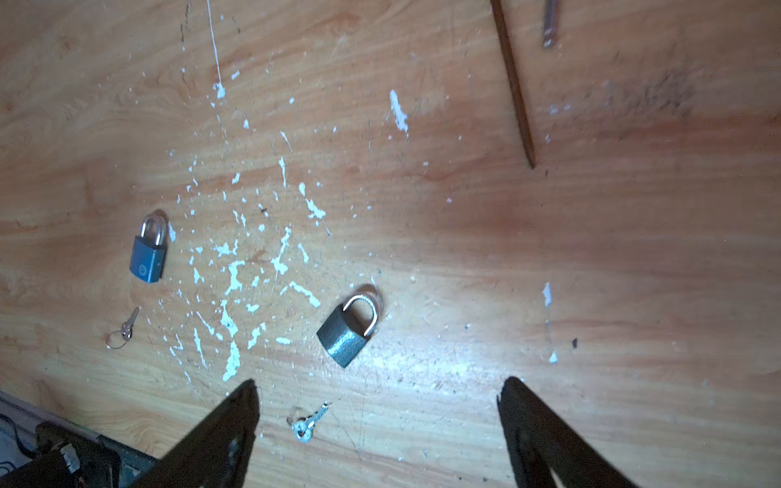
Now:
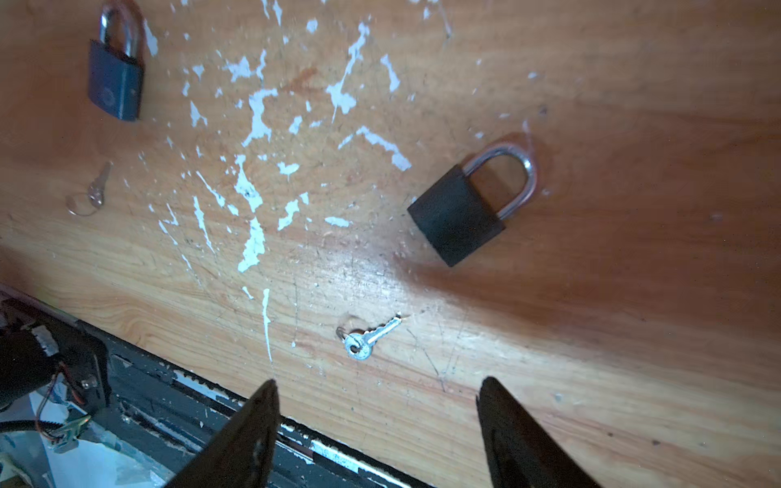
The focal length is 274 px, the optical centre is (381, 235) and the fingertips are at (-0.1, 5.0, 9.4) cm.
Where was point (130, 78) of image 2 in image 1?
[157, 257]
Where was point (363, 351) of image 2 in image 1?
[306, 434]
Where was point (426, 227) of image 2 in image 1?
[326, 345]
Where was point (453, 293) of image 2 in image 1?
[354, 384]
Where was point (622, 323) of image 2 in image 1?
[445, 395]
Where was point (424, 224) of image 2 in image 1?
[325, 342]
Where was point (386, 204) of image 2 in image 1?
[309, 327]
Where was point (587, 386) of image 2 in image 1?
[438, 442]
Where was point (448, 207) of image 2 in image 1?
[336, 331]
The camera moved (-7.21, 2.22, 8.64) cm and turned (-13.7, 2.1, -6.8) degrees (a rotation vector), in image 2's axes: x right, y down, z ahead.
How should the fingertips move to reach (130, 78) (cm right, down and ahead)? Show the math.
Match in image 1: (157, 257)
Lens distortion: small, but non-square pixels can throw off triangulation
Depth by eye ≈ 17.5 cm
Right of the camera ≈ -16.1 cm
Down from the camera ≈ -9.4 cm
Offset = (right, down, depth) - fingertips = (-16.1, -9.4, 17.5) - (-0.1, 5.0, 9.4) = (-16.0, -14.4, 8.1) cm
Between the fingers? no
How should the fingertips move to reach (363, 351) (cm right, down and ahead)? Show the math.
Match in image 1: (306, 434)
Lens distortion: small
Without the rotation = (306, 434) rotated by (13.7, -2.1, 6.8) degrees = (288, 340)
Parallax in x = 288 - 363 = -75 px
Pixels from centre = 288 - 381 = -93 px
Depth = (focal length · move right - pixels from centre · move ahead) / parallax = (274 · (-7.21) - (-93) · 8.64) / (-75) = (-1975.54 - (-803.52)) / (-75) = -1172.02 / (-75) = 15.6 cm
Right of the camera ≈ -1.1 cm
Down from the camera ≈ 6.2 cm
Offset = (right, down, depth) - fingertips = (-1.1, 6.2, 15.6) - (-0.1, 5.0, 9.4) = (-1.0, 1.2, 6.2) cm
Between the fingers? no
